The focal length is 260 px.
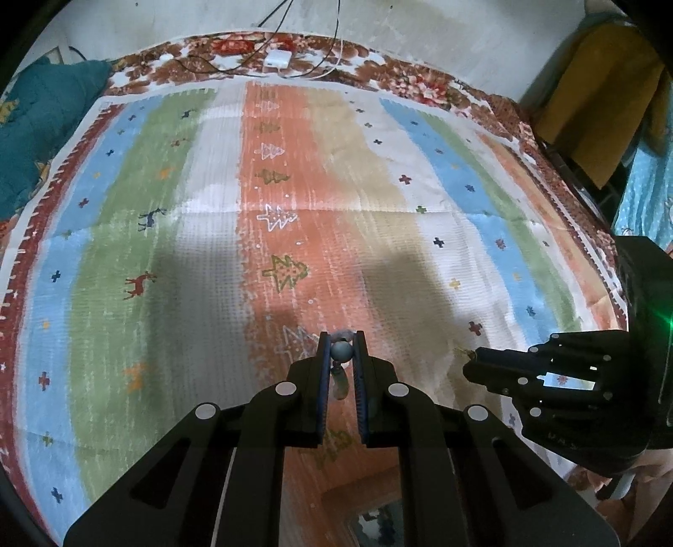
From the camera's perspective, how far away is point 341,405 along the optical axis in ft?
0.60

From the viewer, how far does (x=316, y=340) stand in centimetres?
20.7

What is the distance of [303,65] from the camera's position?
0.53 meters

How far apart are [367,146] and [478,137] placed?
0.48 metres

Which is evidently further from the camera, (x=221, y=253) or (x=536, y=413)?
(x=221, y=253)

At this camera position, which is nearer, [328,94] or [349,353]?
[349,353]

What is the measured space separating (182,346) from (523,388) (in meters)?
0.24

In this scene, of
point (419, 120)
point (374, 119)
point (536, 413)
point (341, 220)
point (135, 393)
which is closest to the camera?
point (536, 413)

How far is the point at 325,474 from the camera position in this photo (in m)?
0.15

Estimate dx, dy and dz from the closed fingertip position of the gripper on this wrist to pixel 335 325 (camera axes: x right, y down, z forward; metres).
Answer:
(-0.004, 0.005, 0.088)

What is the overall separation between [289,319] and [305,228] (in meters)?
0.10

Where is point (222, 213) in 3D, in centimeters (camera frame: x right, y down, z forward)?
(-12.4, -6.7, 24.5)

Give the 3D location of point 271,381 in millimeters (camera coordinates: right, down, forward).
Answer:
(-53, 77, 178)

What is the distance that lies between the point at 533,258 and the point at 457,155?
10.55 inches

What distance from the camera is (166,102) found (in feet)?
1.10

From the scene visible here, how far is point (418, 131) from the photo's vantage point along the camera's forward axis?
1.578 ft

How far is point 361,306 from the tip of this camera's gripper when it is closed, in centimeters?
10.7

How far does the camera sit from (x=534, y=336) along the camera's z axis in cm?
27.5

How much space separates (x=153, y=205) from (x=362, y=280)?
9.69 inches

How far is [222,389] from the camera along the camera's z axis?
0.17 metres

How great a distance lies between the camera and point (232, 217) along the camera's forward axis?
0.810ft

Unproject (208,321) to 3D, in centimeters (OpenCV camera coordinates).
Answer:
(-10.7, 3.5, 18.9)

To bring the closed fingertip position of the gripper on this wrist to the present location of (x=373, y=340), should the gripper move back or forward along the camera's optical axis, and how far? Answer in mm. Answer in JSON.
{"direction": "forward", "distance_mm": 91}

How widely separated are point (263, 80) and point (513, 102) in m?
1.12

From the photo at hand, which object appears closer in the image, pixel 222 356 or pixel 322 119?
pixel 222 356

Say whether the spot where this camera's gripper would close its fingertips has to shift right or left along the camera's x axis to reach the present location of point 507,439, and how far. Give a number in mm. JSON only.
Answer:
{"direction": "right", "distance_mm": 42}

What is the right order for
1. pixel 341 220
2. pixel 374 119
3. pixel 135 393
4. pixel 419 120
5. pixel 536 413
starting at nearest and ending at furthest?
1. pixel 536 413
2. pixel 135 393
3. pixel 341 220
4. pixel 374 119
5. pixel 419 120
